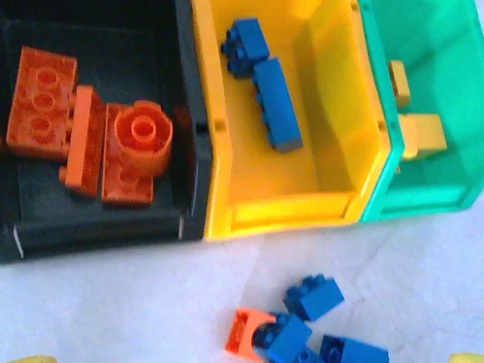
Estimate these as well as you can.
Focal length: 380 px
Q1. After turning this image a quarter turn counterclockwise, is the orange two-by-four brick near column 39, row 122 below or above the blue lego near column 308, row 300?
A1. Below.

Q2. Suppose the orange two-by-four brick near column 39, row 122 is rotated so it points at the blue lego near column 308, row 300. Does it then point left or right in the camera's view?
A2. Right.

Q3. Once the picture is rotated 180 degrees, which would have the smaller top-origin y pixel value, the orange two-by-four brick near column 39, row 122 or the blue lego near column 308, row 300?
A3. The blue lego.

